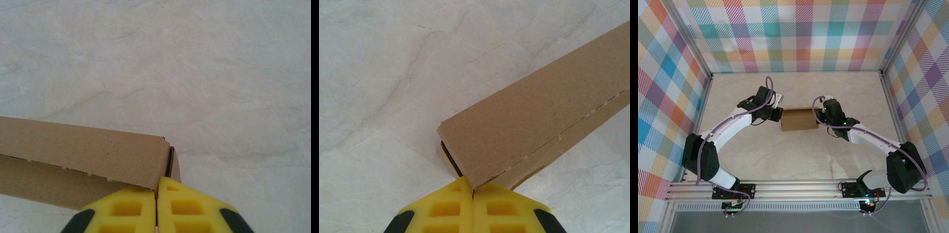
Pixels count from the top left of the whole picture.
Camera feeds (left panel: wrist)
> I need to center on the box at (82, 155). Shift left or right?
left
